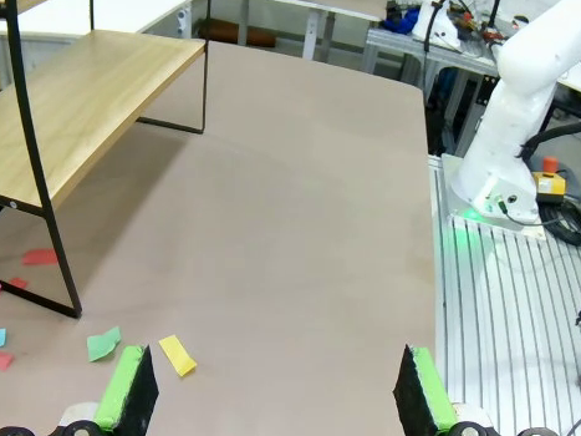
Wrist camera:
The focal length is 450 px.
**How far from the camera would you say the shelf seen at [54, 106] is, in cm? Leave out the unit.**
46.1

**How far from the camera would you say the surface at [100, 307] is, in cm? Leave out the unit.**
46.7

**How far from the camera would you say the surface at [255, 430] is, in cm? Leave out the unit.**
39.5

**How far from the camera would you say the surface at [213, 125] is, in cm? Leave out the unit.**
77.3

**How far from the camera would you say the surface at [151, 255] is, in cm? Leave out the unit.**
53.4

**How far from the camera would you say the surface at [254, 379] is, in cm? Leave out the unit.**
43.6

